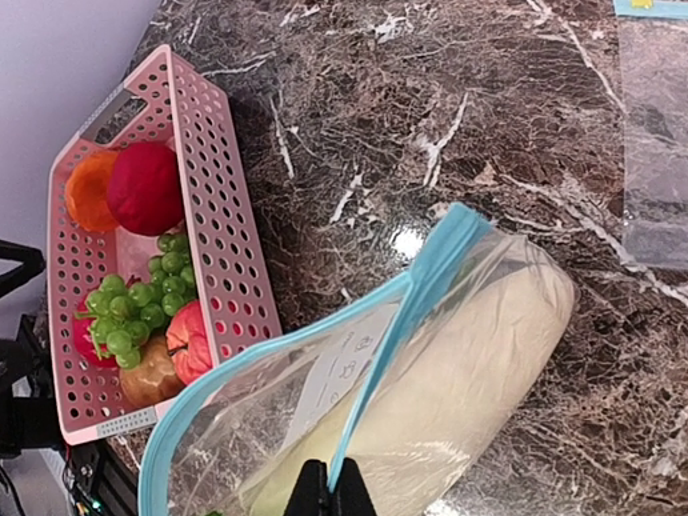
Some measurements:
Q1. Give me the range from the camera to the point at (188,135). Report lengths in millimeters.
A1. 313 mm from the camera.

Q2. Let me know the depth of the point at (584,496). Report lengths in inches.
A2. Close to 8.0 in.

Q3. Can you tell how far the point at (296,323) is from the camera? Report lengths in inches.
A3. About 12.5 in.

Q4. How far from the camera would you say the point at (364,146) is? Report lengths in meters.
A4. The camera is 0.317 m from the point at (364,146).

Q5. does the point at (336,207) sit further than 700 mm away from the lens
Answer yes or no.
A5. No.

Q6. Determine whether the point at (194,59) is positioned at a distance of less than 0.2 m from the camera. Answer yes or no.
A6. No.

